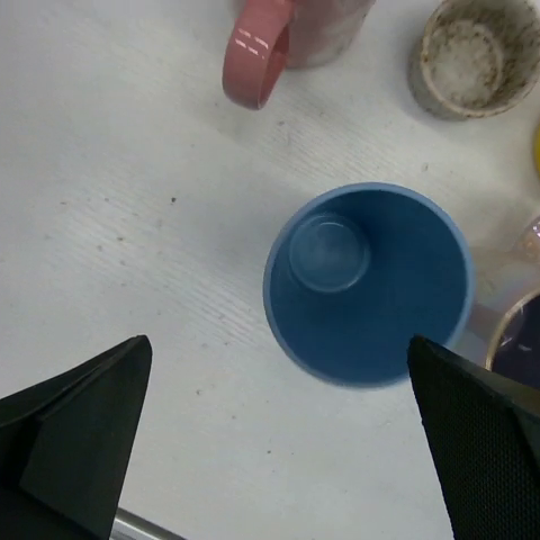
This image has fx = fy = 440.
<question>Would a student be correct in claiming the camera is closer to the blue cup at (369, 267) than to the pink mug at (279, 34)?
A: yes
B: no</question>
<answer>B</answer>
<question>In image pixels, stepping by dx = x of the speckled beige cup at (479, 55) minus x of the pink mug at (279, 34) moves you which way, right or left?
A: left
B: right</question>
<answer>B</answer>
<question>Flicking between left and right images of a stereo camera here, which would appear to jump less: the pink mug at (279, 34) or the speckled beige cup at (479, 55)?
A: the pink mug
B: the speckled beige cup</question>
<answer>B</answer>
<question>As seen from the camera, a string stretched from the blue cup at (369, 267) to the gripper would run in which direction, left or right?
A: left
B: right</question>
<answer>A</answer>
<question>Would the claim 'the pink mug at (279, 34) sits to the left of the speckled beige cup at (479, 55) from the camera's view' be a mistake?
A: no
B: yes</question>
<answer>A</answer>
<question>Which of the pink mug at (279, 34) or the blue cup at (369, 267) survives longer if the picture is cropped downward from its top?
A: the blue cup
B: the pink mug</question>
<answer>A</answer>
